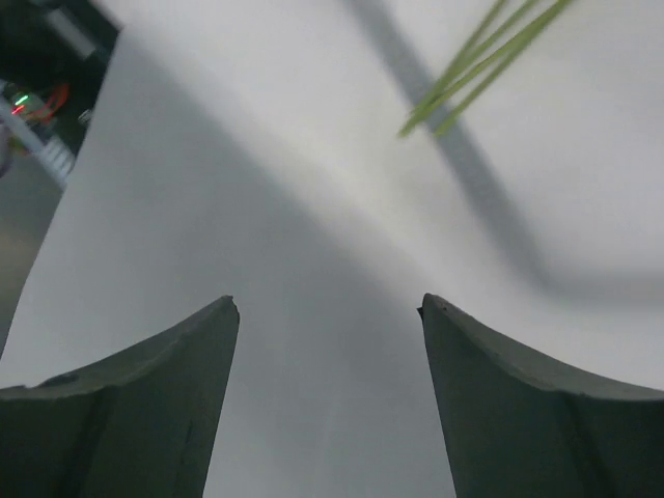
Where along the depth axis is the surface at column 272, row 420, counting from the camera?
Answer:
It's 37 centimeters away.
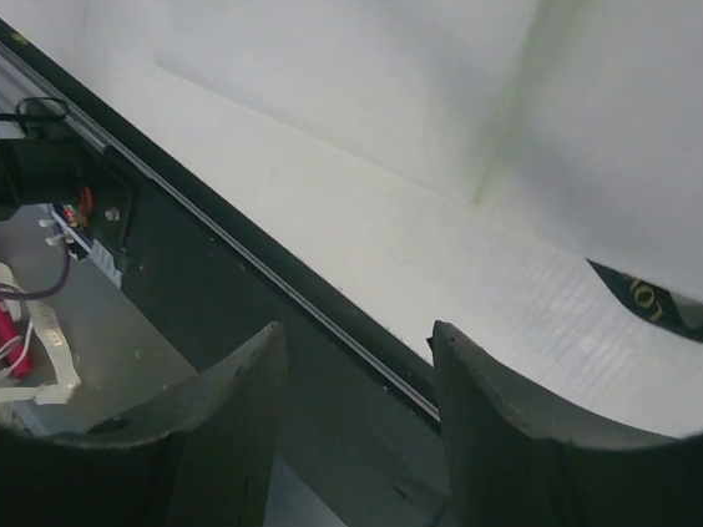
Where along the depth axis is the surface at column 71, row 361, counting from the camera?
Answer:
It's 60 centimeters away.
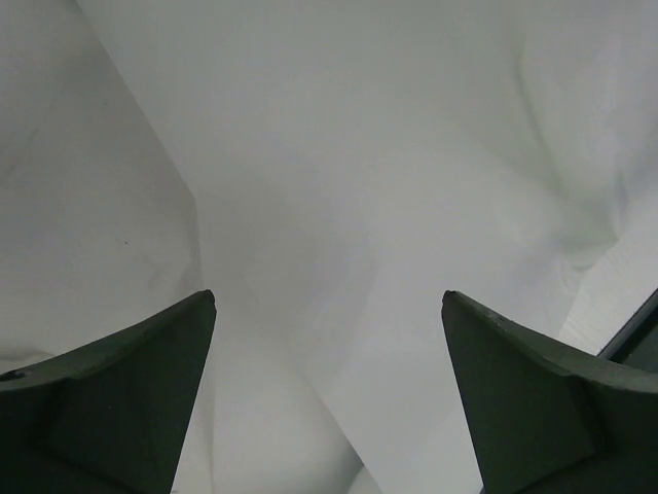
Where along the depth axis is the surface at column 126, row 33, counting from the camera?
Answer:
It's 17 centimeters away.
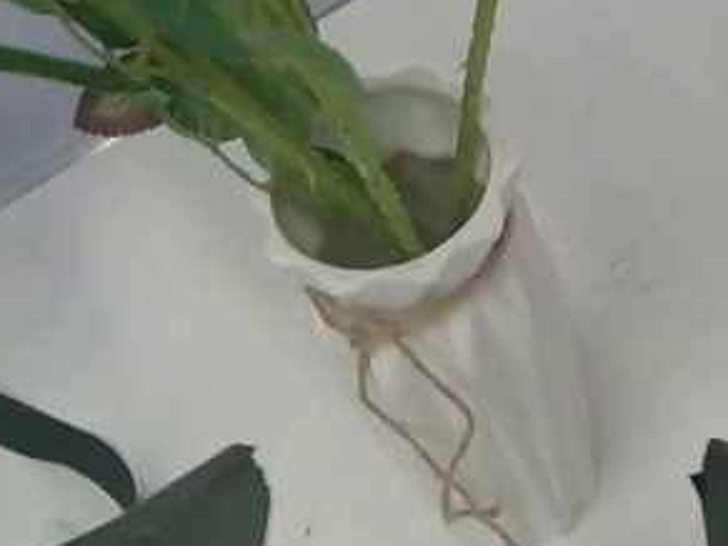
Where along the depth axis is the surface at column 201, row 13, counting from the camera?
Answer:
It's 20 centimeters away.
